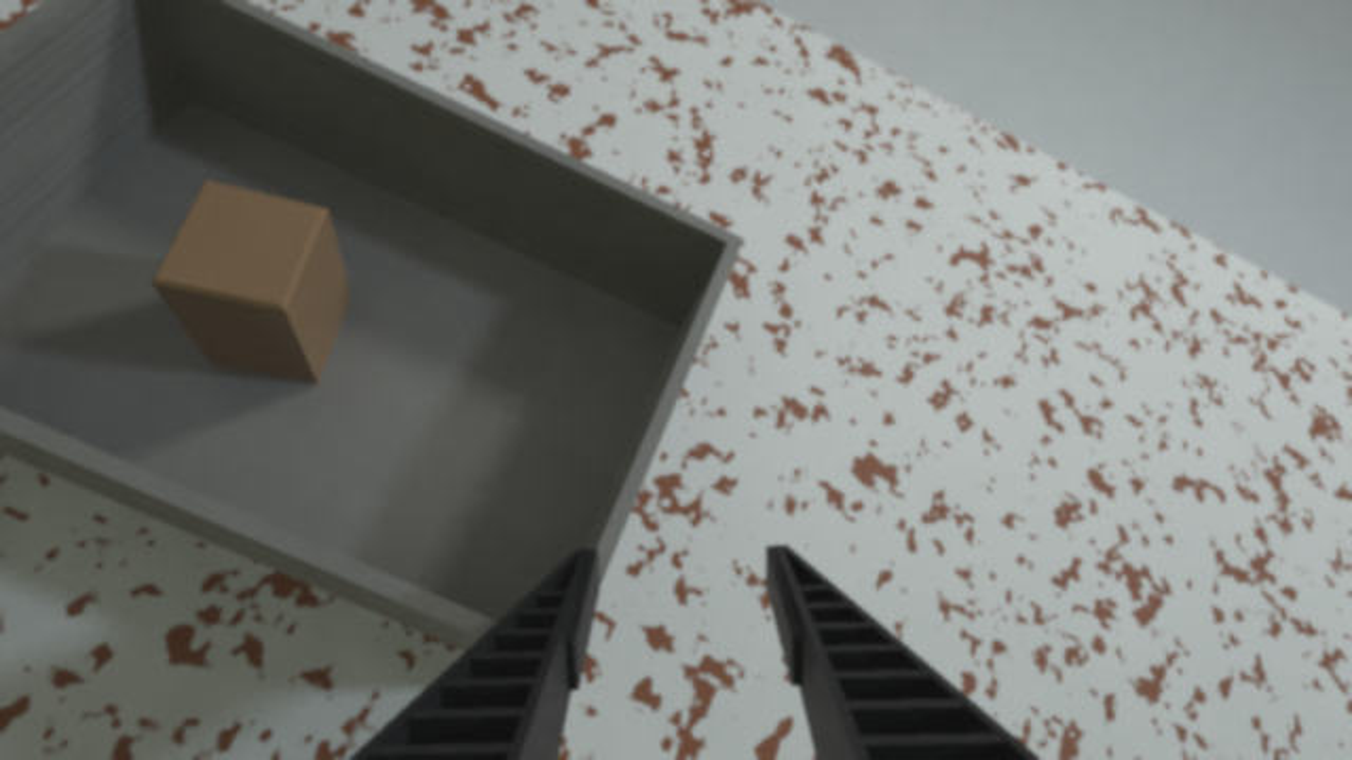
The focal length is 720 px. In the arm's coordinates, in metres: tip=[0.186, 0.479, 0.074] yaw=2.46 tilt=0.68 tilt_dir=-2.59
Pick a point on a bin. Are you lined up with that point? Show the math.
Bin: pixel (436, 343)
Where the gripper would land, going straight down: (621, 611)
Offset right in the picture ~ -0.068 m
Offset up in the picture ~ 0.088 m
Picture right, in the arm's axes = (cos(yaw), sin(yaw)) = (cos(2.46), sin(2.46)) = (-0.777, 0.630)
Picture up, in the arm's axes = (-sin(yaw), cos(yaw)) = (-0.630, -0.777)
Move = offset right * picture right + offset up * picture up = -0.068 * (-0.777, 0.630) + 0.088 * (-0.630, -0.777) = (-0.003, -0.111) m
Target = tip + move = (0.186, 0.479) + (-0.003, -0.111) = (0.183, 0.368) m
Distance to move = sqrt((-0.003)**2 + (-0.111)**2) = 0.111 m
Lined up (within 0.02 m)? 0.111 >= 0.02, so no
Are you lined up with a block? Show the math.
Block: pixel (256, 281)
Where the gripper would land, going straight down: (621, 611)
Offset right in the picture ~ -0.109 m
Offset up in the picture ~ 0.076 m
Picture right, in the arm's axes = (cos(yaw), sin(yaw)) = (cos(2.46), sin(2.46)) = (-0.777, 0.630)
Picture up, in the arm's axes = (-sin(yaw), cos(yaw)) = (-0.630, -0.777)
Move = offset right * picture right + offset up * picture up = -0.109 * (-0.777, 0.630) + 0.076 * (-0.630, -0.777) = (0.037, -0.128) m
Target = tip + move = (0.186, 0.479) + (0.037, -0.128) = (0.223, 0.351) m
Distance to move = sqrt(0.037**2 + (-0.128)**2) = 0.133 m
Lined up (within 0.02 m)? 0.133 >= 0.02, so no
